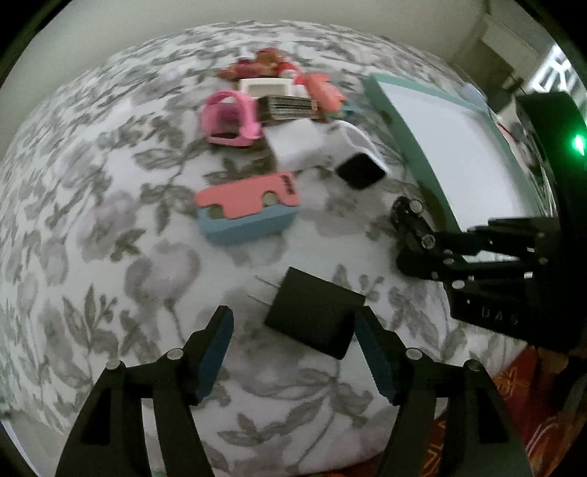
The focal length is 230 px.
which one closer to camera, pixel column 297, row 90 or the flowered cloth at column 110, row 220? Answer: The flowered cloth at column 110, row 220
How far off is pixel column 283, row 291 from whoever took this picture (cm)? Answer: 13.2 cm
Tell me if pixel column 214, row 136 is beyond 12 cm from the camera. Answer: Yes
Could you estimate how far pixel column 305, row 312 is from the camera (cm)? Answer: 12.8 cm
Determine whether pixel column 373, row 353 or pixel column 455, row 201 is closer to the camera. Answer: Pixel column 373, row 353
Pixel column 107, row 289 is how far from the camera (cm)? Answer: 13.2 cm
